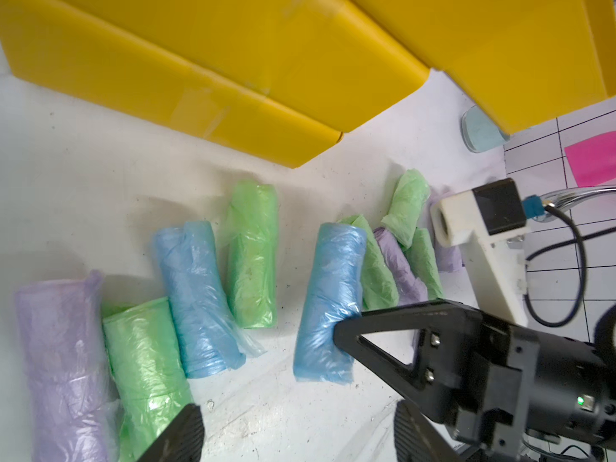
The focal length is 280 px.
- So is the blue roll located at [195, 300] left of the fingers, or right of them?
A: right
B: left
- B
- I'm aiming for the green roll located at [145, 361]: left or right from here?
A: right
B: left
- B
- Distance between end-effector fingertips and the purple roll located at [62, 375]?
A: 193 mm
B: 129 mm
- B
- Give the along-axis distance from the fingertip plane to the green roll located at [145, 361].
A: 40 mm
B: 60 mm
- B
- How far must the jaws travel forward to reach the level of the blue roll located at [195, 300]?
A: 94 mm
B: 64 mm
C: 138 mm
- A
